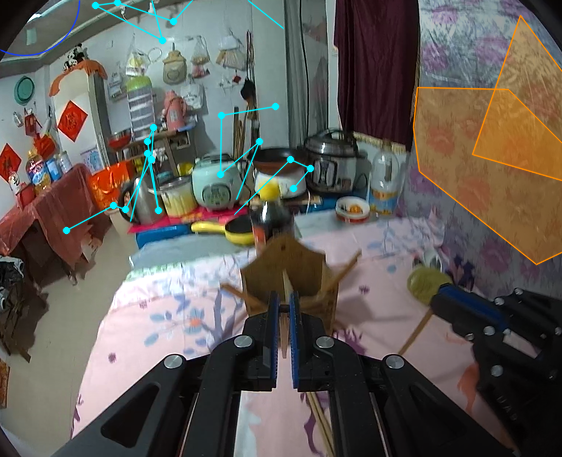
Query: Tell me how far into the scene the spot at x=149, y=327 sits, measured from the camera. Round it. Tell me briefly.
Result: Maybe 41 centimeters.
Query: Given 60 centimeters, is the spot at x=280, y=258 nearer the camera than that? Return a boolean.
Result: True
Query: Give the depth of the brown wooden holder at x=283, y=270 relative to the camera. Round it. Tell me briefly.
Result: Depth: 37 centimeters.
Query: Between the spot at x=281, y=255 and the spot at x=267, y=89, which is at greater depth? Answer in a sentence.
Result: It's the spot at x=267, y=89.
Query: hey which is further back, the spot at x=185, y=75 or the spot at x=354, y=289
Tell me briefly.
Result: The spot at x=185, y=75, by depth.
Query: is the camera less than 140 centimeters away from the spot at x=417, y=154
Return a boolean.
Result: True
